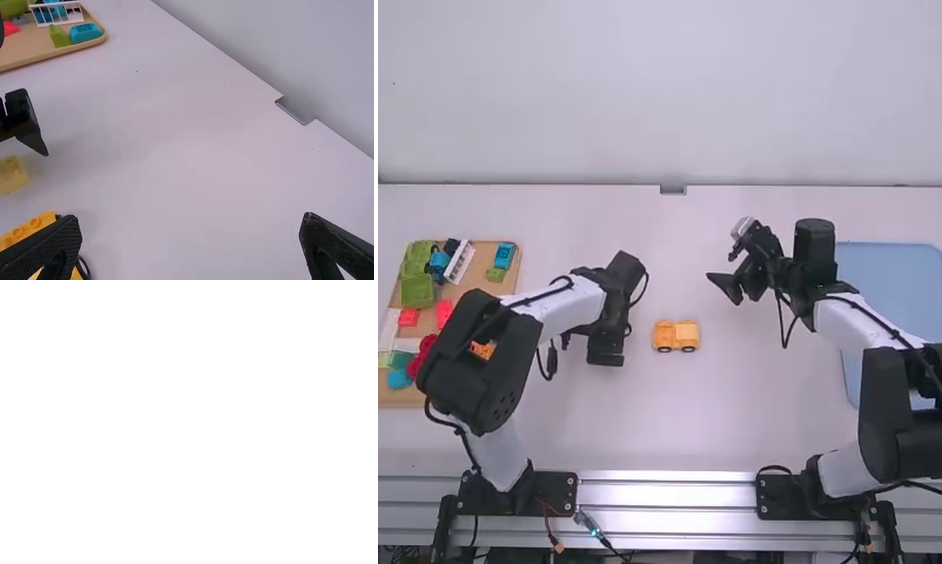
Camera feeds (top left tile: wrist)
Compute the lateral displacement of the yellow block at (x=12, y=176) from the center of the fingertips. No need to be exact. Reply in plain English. The arm's lateral step to align the jaws with the yellow block at (x=12, y=176) is 20 cm to the left.
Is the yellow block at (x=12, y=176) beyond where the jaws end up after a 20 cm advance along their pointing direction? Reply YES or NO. NO
